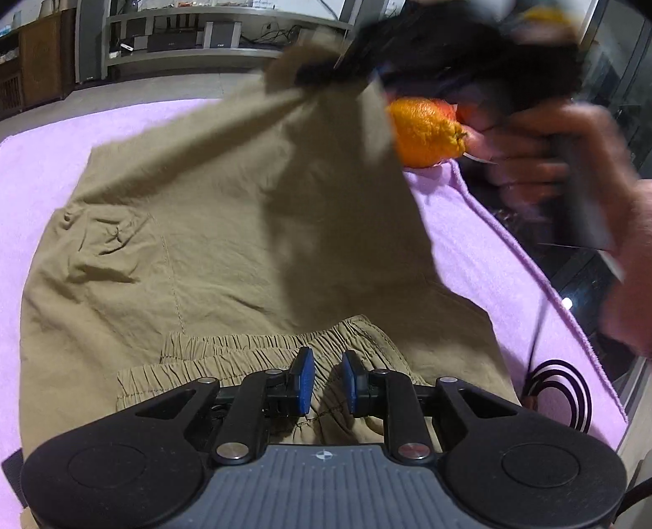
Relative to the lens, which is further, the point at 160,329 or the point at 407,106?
the point at 407,106

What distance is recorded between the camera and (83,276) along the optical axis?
0.470ft

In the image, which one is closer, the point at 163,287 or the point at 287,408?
the point at 287,408

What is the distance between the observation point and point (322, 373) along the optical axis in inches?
5.42

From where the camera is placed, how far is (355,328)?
15.7 cm

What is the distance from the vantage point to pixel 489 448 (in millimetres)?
53

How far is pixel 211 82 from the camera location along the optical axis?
5.047 feet

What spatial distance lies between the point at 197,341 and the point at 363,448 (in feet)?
0.378

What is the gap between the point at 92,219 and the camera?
17.3 cm

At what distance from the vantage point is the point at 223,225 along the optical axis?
20.0cm

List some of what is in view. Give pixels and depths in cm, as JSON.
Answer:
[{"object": "orange fruit", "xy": [424, 135], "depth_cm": 31.4}, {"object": "purple blanket", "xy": [491, 251], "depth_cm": 29.7}]

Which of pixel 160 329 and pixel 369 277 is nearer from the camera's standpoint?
pixel 160 329

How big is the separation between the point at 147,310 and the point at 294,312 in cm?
8.6

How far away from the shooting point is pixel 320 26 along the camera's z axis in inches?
66.88

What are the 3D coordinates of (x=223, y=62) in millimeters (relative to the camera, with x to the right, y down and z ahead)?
(-696, -1409, 1710)

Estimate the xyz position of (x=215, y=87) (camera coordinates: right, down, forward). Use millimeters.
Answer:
(-626, -1030, 1481)

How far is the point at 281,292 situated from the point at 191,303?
54 millimetres

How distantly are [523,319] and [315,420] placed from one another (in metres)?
0.222
